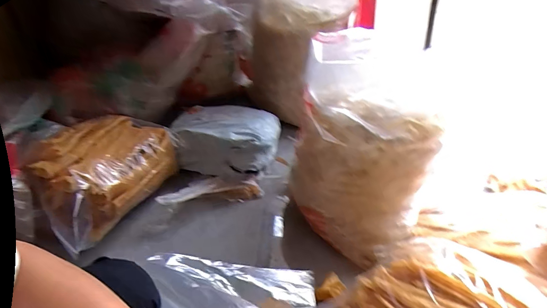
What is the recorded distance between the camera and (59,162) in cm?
80.2

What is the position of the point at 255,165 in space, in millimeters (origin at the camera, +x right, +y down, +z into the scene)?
(-59, 37, 1063)

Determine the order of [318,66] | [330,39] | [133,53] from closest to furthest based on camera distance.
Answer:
[318,66] < [330,39] < [133,53]

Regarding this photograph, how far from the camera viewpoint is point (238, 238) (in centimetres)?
90.0

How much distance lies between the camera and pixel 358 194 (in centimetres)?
85.8

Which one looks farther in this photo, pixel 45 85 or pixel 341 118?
pixel 45 85

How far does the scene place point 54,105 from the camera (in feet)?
3.644

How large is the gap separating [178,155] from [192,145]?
6.0 centimetres

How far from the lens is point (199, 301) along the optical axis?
595mm

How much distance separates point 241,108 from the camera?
1222 mm

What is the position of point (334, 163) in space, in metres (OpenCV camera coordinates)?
(0.153, 0.025, 0.830)

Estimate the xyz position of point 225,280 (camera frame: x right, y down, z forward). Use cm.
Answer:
(-10.1, 26.6, 69.5)

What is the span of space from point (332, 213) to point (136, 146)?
58.8cm

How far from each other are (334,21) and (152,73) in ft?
2.075

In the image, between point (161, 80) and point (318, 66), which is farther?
point (161, 80)

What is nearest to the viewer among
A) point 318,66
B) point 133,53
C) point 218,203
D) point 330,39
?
point 318,66

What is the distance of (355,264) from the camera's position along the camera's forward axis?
3.141 feet

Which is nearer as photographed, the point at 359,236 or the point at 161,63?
the point at 359,236

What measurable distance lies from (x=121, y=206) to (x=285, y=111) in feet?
2.154

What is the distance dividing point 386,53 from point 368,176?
1.370 ft

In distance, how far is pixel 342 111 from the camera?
80.1 cm

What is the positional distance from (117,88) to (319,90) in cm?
68.1

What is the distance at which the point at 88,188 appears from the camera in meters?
0.815
